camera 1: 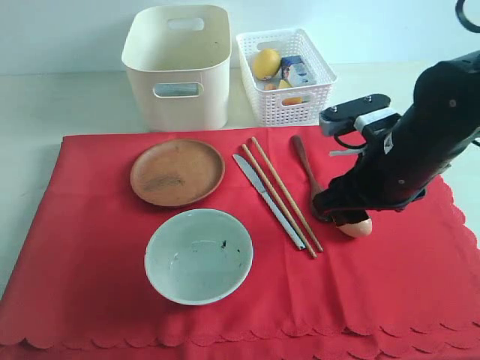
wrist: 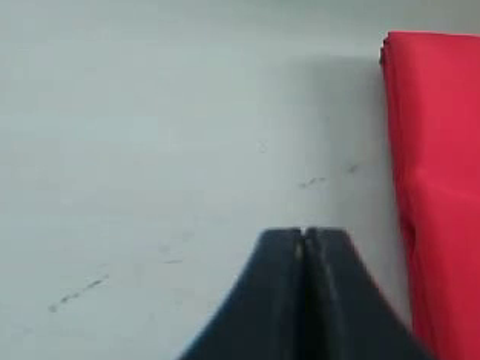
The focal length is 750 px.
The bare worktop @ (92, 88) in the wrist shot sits 449 millimetres from the camera.
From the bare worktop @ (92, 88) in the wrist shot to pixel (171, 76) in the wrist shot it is 46 millimetres.
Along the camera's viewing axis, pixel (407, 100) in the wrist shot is 392 millimetres out.
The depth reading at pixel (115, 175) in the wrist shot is 394 millimetres.
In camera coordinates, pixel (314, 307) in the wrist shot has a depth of 96 millimetres.
